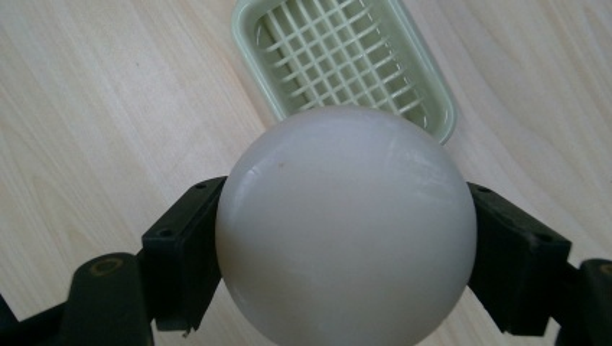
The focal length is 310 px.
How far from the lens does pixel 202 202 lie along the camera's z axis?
80 millimetres

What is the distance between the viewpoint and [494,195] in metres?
0.09

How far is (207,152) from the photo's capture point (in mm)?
203

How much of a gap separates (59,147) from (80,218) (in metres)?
0.05

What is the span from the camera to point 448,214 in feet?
0.24

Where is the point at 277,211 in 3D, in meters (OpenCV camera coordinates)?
(-0.006, 0.009, 0.072)

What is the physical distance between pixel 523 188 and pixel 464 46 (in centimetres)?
9.5

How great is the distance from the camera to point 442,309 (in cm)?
7.7

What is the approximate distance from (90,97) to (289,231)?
7.87 inches

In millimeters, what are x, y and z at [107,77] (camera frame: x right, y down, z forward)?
(-128, -62, 202)

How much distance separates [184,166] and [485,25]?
20.6 centimetres

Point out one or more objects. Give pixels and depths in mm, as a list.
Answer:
- pale green slatted tray (345, 58): 183 mm
- smooth white ball (347, 228): 71 mm

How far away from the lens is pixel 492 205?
79 mm

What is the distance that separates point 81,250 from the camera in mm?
214

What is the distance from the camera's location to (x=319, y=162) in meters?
0.07

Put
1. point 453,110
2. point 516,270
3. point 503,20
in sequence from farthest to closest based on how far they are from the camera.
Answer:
point 503,20 → point 453,110 → point 516,270

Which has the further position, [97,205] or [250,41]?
[97,205]

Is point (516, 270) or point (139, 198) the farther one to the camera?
point (139, 198)
